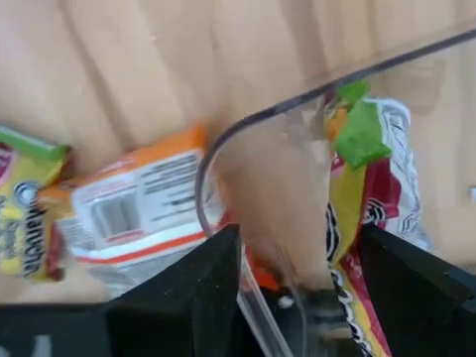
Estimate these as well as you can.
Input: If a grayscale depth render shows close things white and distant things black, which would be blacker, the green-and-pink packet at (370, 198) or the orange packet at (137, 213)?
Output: The orange packet
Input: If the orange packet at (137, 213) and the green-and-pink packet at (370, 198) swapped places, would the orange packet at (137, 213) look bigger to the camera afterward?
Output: Yes
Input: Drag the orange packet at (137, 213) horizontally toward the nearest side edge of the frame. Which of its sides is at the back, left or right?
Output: Right
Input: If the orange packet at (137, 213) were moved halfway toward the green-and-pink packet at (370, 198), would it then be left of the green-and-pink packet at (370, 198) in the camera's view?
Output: Yes
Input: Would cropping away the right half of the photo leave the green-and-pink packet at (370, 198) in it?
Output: No
